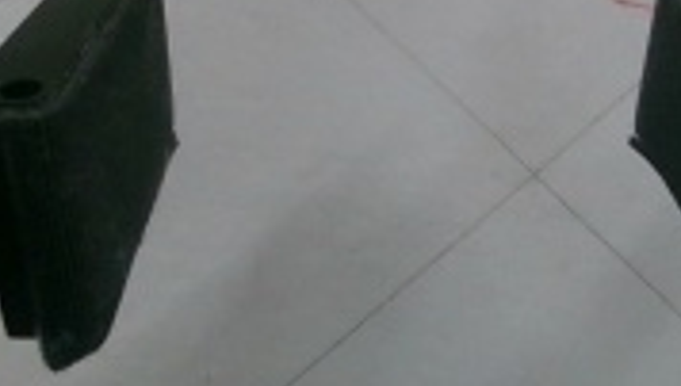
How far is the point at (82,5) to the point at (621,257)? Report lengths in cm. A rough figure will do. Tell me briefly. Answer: They're about 9 cm apart.
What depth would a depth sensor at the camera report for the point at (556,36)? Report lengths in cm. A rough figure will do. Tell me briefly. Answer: Roughly 15 cm.
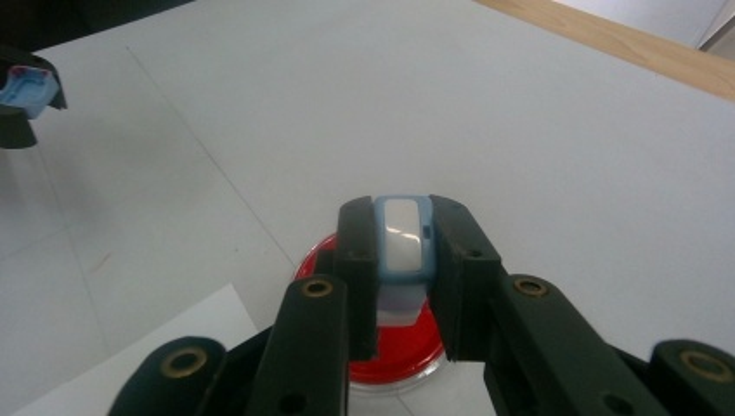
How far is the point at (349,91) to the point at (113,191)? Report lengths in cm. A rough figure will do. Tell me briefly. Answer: They're about 18 cm apart.
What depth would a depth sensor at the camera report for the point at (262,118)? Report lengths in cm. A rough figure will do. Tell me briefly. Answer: Roughly 28 cm.
